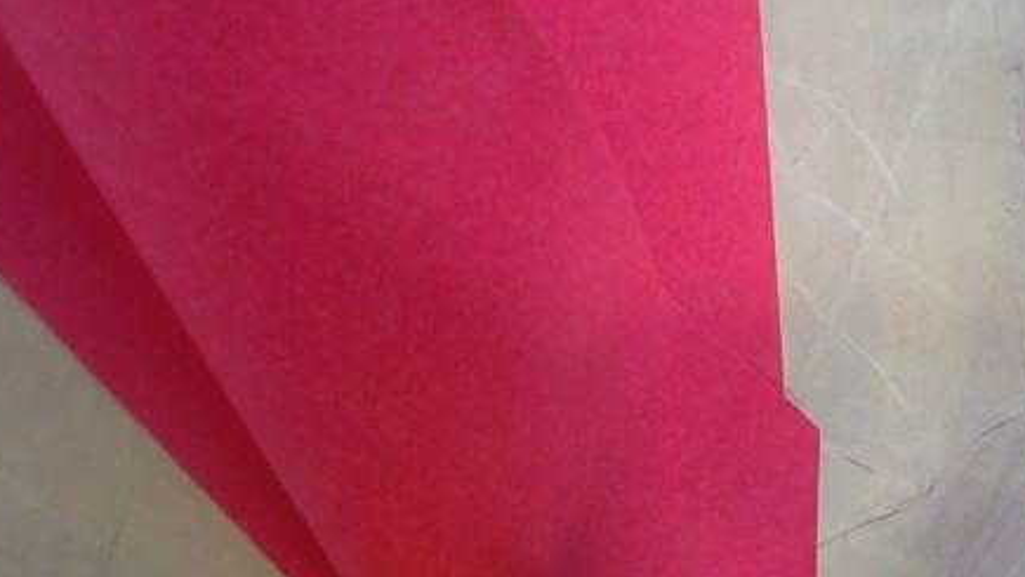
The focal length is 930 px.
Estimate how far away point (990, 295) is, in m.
0.129
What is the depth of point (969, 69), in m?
0.115
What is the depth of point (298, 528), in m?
0.076
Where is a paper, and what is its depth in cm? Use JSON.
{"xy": [371, 196], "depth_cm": 7.0}
